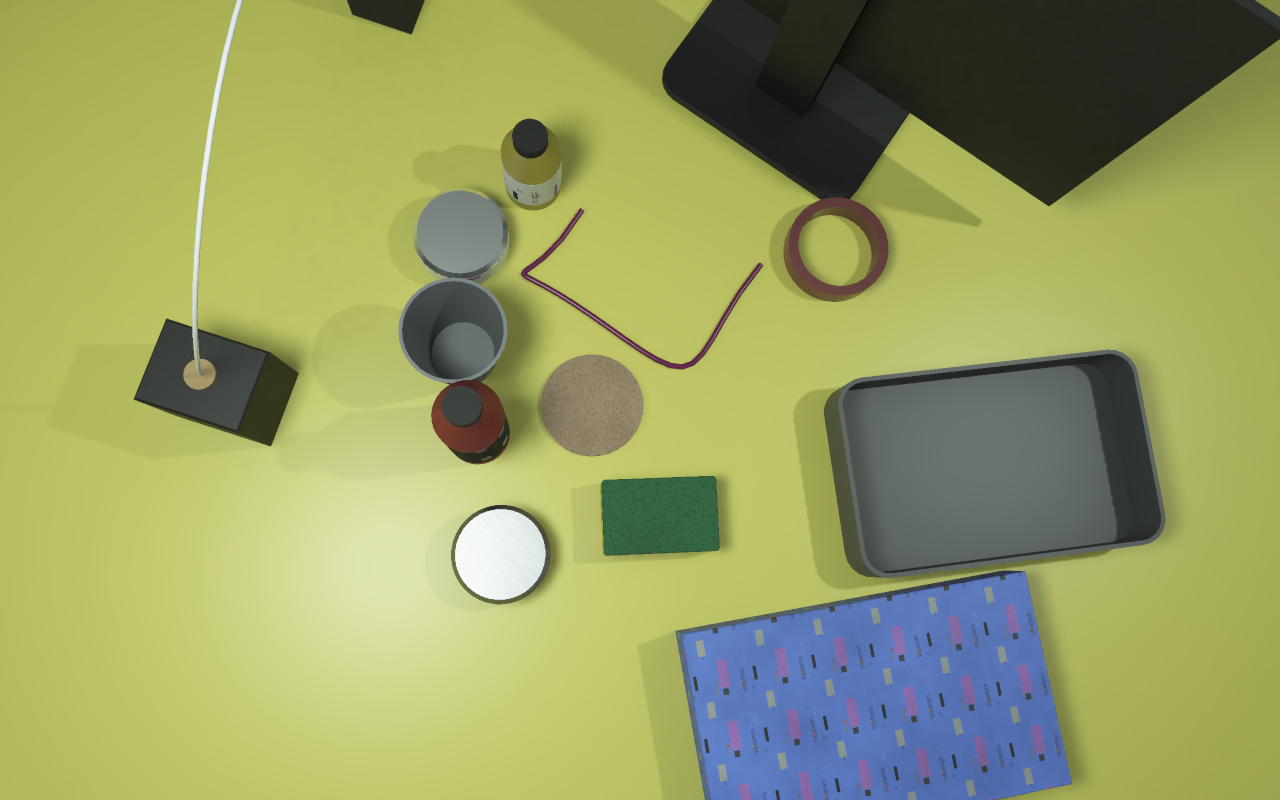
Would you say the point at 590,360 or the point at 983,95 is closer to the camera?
the point at 983,95

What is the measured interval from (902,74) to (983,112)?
76mm

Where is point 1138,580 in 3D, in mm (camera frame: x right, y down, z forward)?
(463, 168, 997)

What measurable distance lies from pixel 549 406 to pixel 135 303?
0.383 metres

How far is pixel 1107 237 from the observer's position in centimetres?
104.6

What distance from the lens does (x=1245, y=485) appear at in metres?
1.019

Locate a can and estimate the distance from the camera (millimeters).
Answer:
[500,554], 922 millimeters

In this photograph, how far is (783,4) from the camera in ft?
3.064

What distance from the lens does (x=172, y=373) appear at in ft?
2.815

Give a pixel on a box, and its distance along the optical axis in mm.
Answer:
(878, 698), 912 mm

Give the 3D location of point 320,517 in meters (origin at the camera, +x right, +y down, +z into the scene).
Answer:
(-0.282, 0.104, 0.950)

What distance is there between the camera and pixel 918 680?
3.009ft

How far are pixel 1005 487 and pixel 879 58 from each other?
40.5 centimetres

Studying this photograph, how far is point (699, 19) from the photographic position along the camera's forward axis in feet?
3.406

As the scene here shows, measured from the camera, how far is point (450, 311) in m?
0.951

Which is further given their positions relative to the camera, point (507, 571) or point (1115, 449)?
point (1115, 449)

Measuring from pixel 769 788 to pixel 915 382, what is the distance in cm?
38.7

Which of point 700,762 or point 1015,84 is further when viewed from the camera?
point 700,762

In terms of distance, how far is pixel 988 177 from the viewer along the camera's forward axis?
3.432 ft
